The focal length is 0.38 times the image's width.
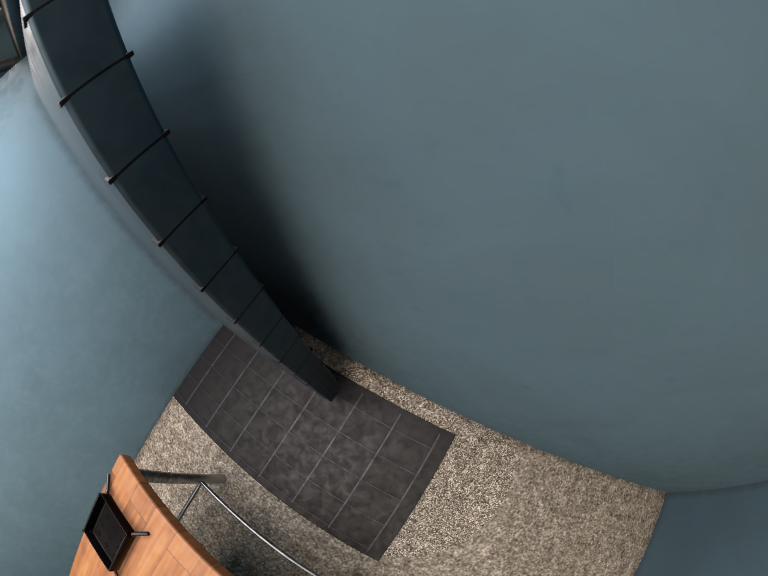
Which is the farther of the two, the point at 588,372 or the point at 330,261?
the point at 330,261

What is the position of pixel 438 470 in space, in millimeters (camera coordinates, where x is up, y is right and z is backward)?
(-875, 261, -1201)

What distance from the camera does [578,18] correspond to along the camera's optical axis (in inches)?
4.87

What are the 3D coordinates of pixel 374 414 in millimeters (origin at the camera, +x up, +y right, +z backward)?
(-631, -47, -1370)

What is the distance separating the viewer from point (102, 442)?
3.120ft

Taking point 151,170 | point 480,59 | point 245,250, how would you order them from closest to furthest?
1. point 480,59
2. point 151,170
3. point 245,250

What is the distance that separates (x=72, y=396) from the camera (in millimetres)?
771

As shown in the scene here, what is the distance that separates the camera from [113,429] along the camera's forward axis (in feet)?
3.373

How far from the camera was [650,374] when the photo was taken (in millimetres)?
375

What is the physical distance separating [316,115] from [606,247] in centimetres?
42.2

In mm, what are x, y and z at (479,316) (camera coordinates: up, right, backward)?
(-56, 188, -555)

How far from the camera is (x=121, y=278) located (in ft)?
3.138

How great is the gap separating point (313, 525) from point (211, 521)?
61.7cm

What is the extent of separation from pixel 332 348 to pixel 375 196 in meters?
1.271

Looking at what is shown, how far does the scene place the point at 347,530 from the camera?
1.051 metres

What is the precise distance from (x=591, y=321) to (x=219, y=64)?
2.463 feet

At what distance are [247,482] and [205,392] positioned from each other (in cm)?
59.1

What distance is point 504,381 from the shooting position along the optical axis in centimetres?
73.8

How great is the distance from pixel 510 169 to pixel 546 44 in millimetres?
147

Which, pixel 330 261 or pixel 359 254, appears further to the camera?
pixel 330 261

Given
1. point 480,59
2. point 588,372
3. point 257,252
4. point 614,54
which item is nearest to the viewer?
point 614,54

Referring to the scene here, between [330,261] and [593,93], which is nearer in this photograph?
[593,93]

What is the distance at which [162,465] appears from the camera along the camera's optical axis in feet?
3.940
